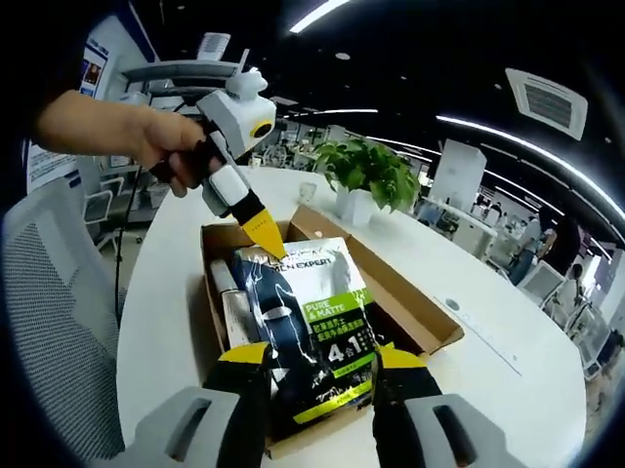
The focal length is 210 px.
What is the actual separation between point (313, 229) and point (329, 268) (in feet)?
0.67

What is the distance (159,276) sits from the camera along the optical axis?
261mm

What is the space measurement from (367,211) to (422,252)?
23.9 centimetres

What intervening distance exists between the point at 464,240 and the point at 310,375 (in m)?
3.27

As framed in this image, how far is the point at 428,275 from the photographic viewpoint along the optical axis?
49.8cm

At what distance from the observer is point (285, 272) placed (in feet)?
0.58

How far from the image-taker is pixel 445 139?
4.40m

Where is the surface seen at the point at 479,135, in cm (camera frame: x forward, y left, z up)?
(321.0, -368.8, 272.5)

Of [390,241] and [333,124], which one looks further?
[333,124]

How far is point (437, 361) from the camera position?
9.71 inches

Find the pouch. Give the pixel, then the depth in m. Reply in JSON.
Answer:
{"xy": [312, 336], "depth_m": 0.157}

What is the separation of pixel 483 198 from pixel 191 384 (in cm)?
690.5

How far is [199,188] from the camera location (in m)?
0.71

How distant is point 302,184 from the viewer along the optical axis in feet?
2.50

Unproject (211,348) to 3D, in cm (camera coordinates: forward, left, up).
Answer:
(19.5, 12.8, -11.4)

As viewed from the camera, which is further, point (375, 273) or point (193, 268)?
point (375, 273)

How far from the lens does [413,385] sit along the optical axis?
2.48 inches

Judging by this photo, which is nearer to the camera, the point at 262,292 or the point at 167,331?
the point at 262,292
